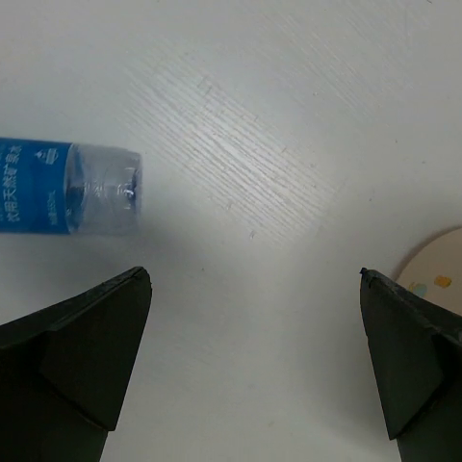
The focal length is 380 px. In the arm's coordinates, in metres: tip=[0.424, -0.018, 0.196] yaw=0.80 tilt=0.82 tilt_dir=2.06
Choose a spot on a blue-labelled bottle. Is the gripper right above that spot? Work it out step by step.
Blue-labelled bottle: at (27, 187)
Going straight down, the gripper lands at: (194, 230)
Offset right in the picture ≈ -0.108 m
Offset up in the picture ≈ 0.036 m
Picture right, in the arm's axes = (cos(yaw), sin(yaw)) = (cos(0.80), sin(0.80)) = (0.697, 0.717)
Picture up, in the arm's axes = (-sin(yaw), cos(yaw)) = (-0.717, 0.697)
Move = offset right × picture right + offset up × picture up = -0.108 × (0.697, 0.717) + 0.036 × (-0.717, 0.697) = (-0.101, -0.052) m
New position = tip + move = (0.424, -0.018) + (-0.101, -0.052) = (0.323, -0.070) m
Distance to move = √((-0.101)² + (-0.052)²) = 0.114 m
Lined up (within 0.02 m)? 0.114 ≥ 0.02, so no
